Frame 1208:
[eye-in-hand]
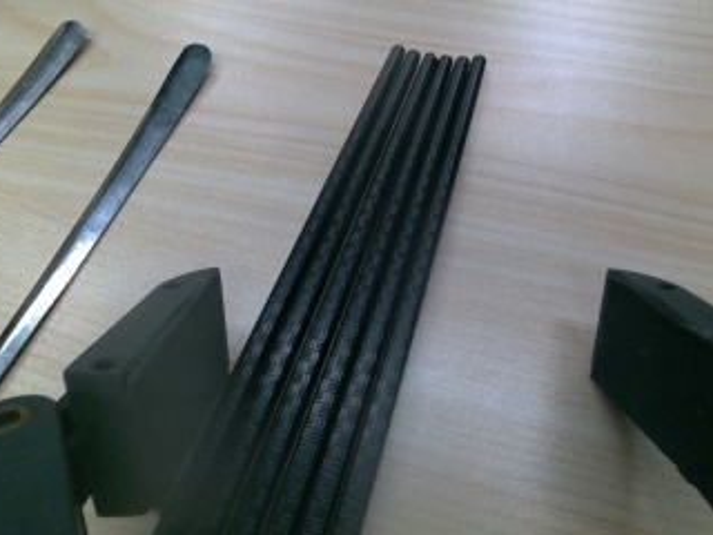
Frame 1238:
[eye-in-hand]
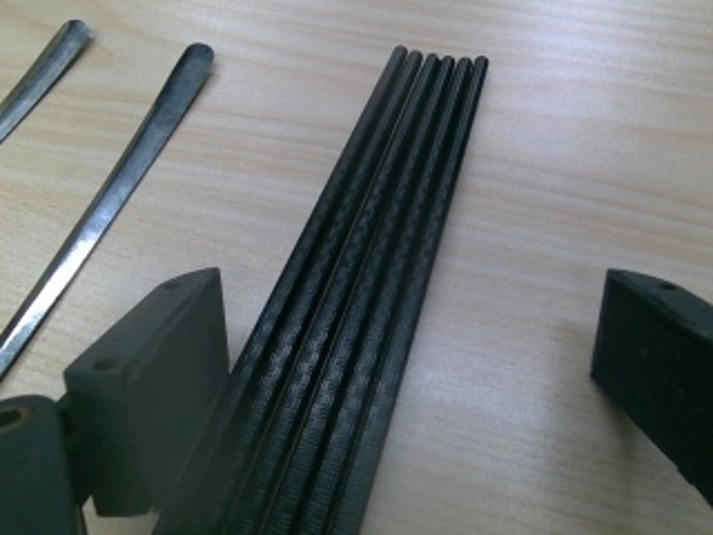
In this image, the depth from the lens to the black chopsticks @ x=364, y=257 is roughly 11.5 centimeters.
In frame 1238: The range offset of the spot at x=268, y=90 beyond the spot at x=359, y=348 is 4.1 centimeters.
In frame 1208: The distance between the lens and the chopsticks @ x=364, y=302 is 10.8 centimeters.
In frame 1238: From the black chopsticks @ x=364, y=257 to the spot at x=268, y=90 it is 6.5 centimeters.
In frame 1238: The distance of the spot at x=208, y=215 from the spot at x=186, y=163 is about 1.9 centimeters.
